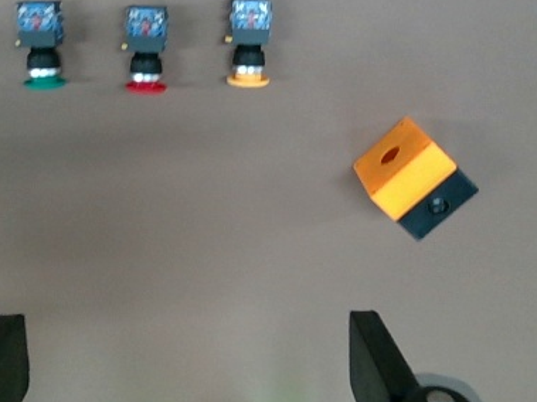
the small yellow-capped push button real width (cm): 7.0
